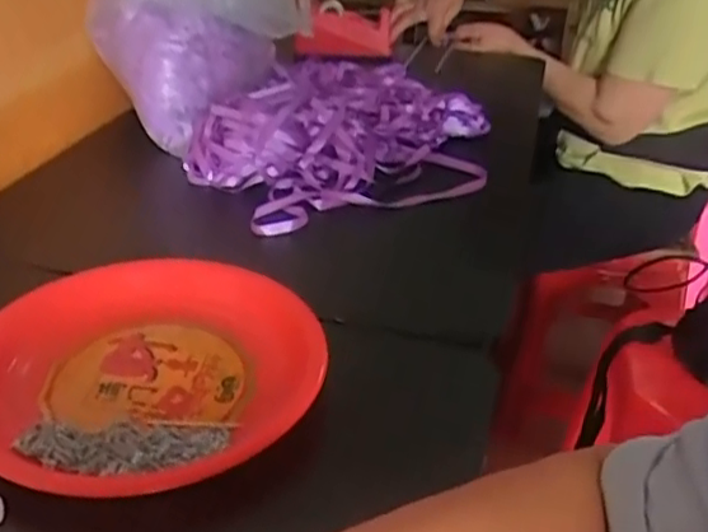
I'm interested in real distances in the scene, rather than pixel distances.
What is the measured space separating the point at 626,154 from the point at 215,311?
0.838m

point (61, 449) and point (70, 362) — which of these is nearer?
point (61, 449)

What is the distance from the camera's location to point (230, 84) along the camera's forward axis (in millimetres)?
832

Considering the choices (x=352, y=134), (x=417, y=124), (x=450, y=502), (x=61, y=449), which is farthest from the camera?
(x=417, y=124)

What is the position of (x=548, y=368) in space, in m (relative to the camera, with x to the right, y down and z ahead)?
(0.386, 0.203, 1.513)

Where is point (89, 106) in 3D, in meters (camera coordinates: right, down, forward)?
(-0.295, -0.178, 0.835)

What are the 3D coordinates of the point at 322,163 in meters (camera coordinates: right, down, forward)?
(-0.031, -0.101, 0.744)

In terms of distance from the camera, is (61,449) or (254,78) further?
(254,78)

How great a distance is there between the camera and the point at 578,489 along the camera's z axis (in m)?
0.347

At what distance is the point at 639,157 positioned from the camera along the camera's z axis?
45.82 inches

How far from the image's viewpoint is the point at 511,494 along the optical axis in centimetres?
34.4

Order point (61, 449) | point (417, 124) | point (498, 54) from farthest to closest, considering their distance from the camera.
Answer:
1. point (498, 54)
2. point (417, 124)
3. point (61, 449)

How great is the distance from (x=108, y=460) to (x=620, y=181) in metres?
0.970

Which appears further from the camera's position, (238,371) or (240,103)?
(240,103)

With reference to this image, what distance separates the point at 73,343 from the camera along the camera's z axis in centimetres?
50.5

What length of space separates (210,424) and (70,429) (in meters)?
0.083

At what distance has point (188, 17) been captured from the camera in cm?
76.9

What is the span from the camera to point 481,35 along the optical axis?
3.643 ft

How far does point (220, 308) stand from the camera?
554 mm

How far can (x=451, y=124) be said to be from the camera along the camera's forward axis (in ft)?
2.829

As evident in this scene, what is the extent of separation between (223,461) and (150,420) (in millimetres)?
70

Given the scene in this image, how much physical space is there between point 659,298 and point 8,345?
0.981 m

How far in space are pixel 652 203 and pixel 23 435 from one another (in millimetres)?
1051
